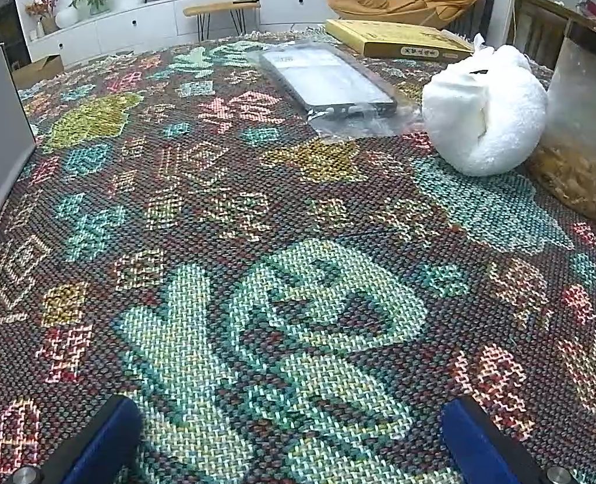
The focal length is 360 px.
From the viewpoint of this photo, point (168,24) is 219.3 centimetres away.
In camera coordinates, point (78,334) has a depth of 12.5 centimetres.
Between point (426,96) and point (399,112), the one closer to the camera is point (426,96).
Going straight from point (493,139) to point (168,24) covers 276.4 centimetres.
The picture puts point (82,154) at a depth of 22.4 centimetres.
Point (493,139) lies at roughly 18.2 centimetres from the camera.
The camera is separated from point (591,303) by 13.9 centimetres.
